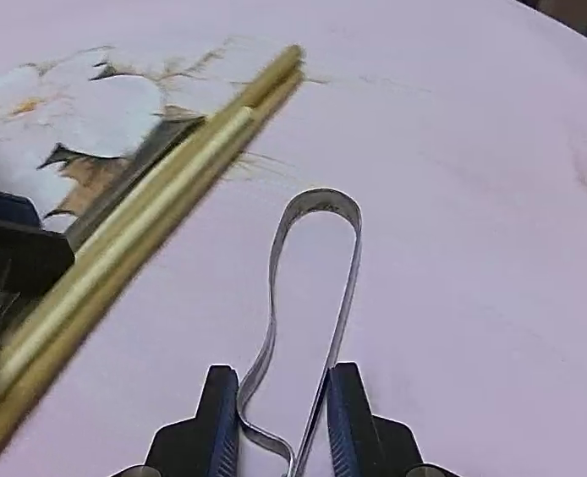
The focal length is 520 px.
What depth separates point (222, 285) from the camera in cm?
14.9

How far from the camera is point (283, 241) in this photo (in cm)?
16.1

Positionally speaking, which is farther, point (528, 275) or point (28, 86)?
point (28, 86)

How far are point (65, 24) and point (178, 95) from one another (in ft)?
0.327

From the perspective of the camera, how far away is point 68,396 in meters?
0.121

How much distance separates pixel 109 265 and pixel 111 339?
0.025 meters

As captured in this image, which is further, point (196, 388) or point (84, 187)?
point (84, 187)

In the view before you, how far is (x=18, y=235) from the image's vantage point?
0.125 metres

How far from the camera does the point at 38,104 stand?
0.194 metres

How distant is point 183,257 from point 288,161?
0.182ft

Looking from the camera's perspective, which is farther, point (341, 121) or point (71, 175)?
point (341, 121)

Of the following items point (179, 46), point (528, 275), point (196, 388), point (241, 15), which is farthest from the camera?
point (241, 15)

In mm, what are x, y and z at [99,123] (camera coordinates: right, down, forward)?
(-75, -45, 189)

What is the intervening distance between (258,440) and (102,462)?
1.52 inches

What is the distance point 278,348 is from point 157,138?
0.097 meters

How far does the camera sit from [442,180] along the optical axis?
0.616ft

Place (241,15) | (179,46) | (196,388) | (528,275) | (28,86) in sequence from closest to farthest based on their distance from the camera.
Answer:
(196,388) < (528,275) < (28,86) < (179,46) < (241,15)

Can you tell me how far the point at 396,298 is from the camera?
0.496ft

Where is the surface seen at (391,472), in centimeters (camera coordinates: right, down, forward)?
(1.7, 3.9, 8.1)

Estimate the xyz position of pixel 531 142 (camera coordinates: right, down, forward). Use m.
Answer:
(0.106, -0.043, 0.212)

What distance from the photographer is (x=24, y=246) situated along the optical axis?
12.7 centimetres

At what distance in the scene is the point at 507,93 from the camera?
0.779 ft

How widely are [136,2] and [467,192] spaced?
0.205m
